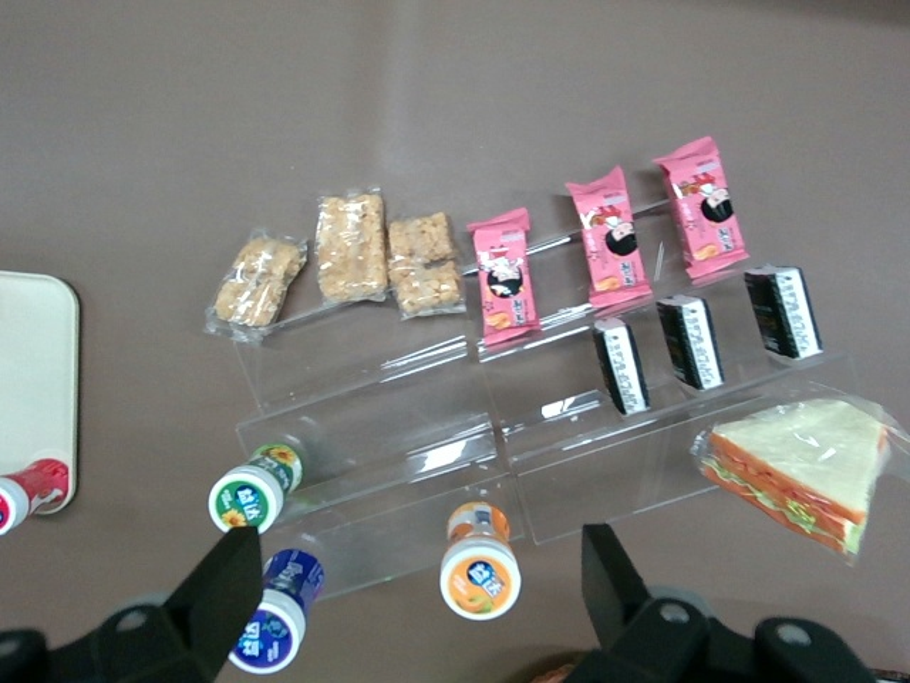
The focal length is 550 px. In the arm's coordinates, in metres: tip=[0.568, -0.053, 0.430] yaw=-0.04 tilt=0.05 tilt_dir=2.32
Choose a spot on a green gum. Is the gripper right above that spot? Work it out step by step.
Green gum: at (258, 488)
Going straight down, the gripper lands at: (467, 352)
Offset right in the image ≈ -0.163 m
Offset up in the image ≈ -0.087 m
Image right, in the arm's axes = (cos(yaw), sin(yaw)) = (cos(-0.04), sin(-0.04)) = (0.999, -0.040)
Image up, in the arm's axes = (-sin(yaw), cos(yaw)) = (0.040, 0.999)
Move = offset right × image right + offset up × image up = -0.163 × (0.999, -0.040) + (-0.087) × (0.040, 0.999) = (-0.166, -0.080) m
New position = tip + move = (0.568, -0.053) + (-0.166, -0.080) = (0.402, -0.133) m
Distance to move = √((-0.166)² + (-0.080)²) = 0.184 m
Lined up (within 0.02 m)? 0.184 ≥ 0.02, so no
